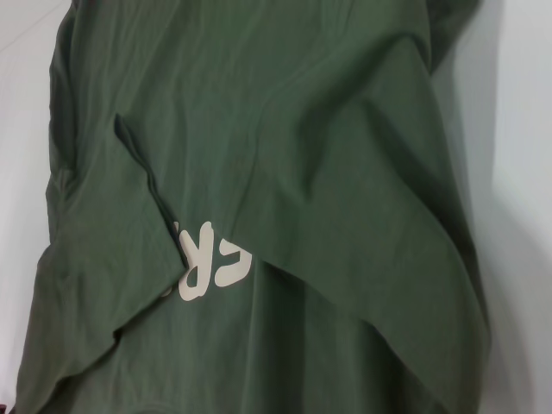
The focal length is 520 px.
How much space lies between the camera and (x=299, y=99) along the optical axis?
0.860 ft

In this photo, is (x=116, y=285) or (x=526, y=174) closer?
(x=526, y=174)

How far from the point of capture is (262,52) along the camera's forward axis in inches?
13.70

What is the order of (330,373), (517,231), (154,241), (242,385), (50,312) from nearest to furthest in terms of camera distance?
1. (517,231)
2. (330,373)
3. (242,385)
4. (154,241)
5. (50,312)

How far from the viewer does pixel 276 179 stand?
0.28 metres

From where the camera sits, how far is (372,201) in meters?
0.23

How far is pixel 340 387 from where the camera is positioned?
23.9 centimetres

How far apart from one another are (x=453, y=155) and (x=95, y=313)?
29.7 centimetres

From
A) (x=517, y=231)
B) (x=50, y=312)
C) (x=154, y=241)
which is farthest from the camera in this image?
(x=50, y=312)

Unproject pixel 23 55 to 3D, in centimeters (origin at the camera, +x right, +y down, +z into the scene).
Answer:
(-34.8, -20.8, 71.5)

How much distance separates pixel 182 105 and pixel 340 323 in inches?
9.02

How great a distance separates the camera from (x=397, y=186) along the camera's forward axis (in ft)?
0.75

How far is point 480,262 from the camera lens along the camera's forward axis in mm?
219

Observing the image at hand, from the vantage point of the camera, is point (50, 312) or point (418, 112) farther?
point (50, 312)

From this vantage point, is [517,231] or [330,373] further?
[330,373]

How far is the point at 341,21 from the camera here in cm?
29.8

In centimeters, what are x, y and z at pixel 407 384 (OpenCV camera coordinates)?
(5.2, 7.2, 21.7)

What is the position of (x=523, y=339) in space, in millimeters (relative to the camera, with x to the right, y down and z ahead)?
(92, 50, 201)

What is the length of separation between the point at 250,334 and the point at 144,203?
0.17m

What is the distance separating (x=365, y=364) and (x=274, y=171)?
108 mm

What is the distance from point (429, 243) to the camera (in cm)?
21.6

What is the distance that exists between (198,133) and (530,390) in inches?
10.47

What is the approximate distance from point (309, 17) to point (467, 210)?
165 mm
